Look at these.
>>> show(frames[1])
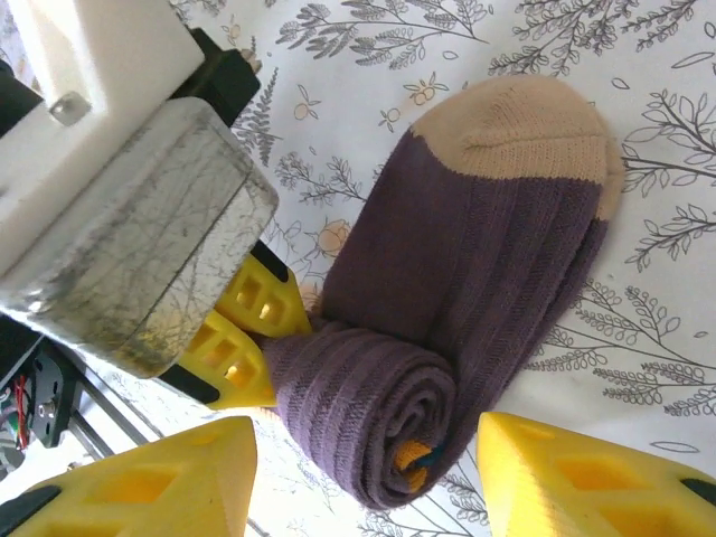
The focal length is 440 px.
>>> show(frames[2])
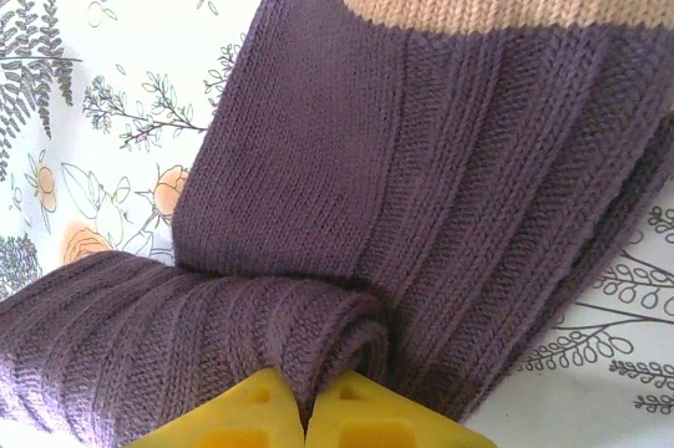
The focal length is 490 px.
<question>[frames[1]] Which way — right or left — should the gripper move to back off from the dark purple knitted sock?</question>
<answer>left</answer>
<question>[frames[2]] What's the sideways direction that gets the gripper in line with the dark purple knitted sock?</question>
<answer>left</answer>
